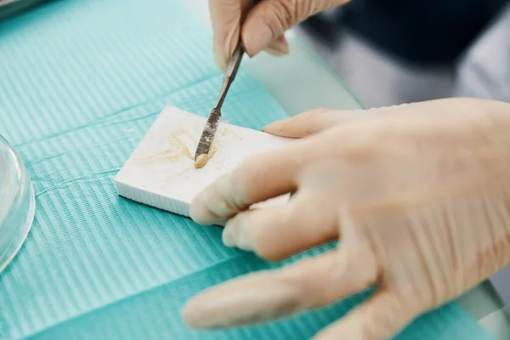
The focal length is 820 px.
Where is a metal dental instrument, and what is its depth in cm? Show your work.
Position in the image: (217, 110)
Opposite edges: (196, 167), (240, 44)
Apparent span = √((240 - 196)² + (167 - 44)²) = 131 px
True span ≈ 6.0 cm
Distance = focal length × true span / apparent span = 820 × 6.0 / 131 = 37.6 cm
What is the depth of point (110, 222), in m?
0.362
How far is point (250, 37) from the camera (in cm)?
40.3
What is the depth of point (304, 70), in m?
0.436
